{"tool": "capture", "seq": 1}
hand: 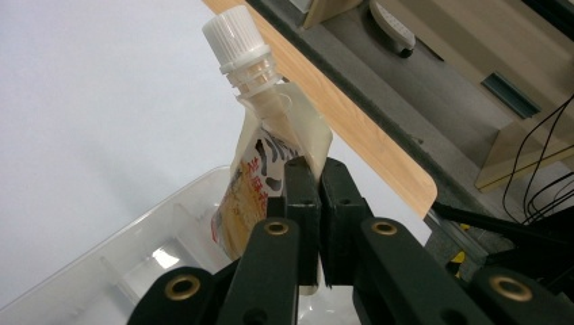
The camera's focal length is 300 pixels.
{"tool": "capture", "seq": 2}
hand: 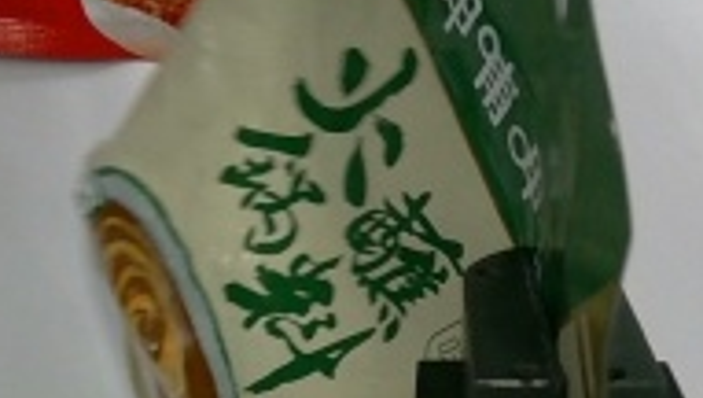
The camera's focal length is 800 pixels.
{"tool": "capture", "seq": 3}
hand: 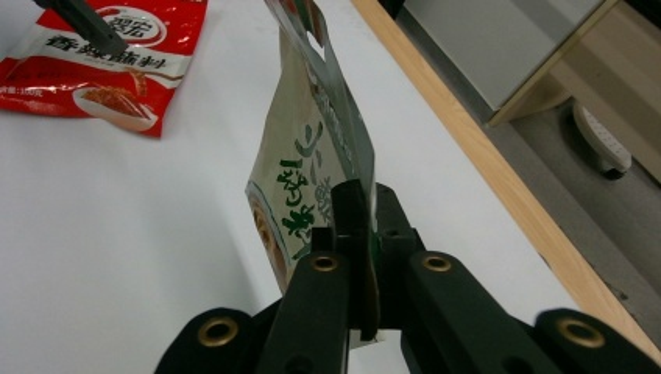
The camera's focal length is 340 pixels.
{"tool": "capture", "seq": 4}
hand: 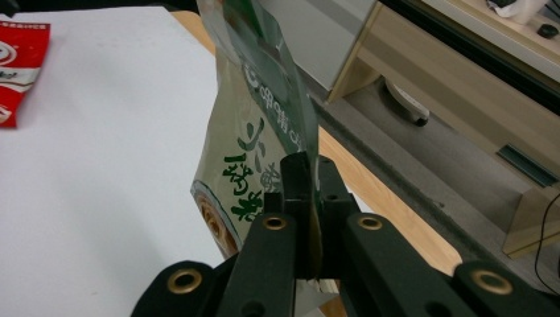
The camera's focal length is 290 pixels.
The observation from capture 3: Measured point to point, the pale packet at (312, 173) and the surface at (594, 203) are 1.73 meters apart.
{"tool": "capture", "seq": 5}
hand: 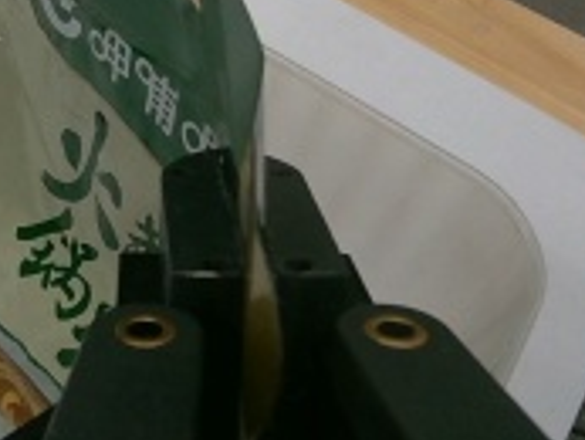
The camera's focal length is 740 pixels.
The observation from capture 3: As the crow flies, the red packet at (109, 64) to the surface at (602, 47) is 1.40 meters.
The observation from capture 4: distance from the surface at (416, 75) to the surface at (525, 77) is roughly 0.54 meters
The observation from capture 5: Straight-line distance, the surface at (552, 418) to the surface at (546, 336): 0.03 meters.
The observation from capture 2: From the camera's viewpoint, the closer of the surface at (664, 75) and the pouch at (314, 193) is the pouch at (314, 193).
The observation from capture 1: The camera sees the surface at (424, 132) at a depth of 1.42 meters.
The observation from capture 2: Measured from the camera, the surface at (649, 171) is 0.24 meters away.
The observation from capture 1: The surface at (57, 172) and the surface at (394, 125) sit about 1.35 meters from each other.
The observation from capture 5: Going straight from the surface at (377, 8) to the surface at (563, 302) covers 0.18 meters.
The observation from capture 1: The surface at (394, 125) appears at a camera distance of 1.37 meters.
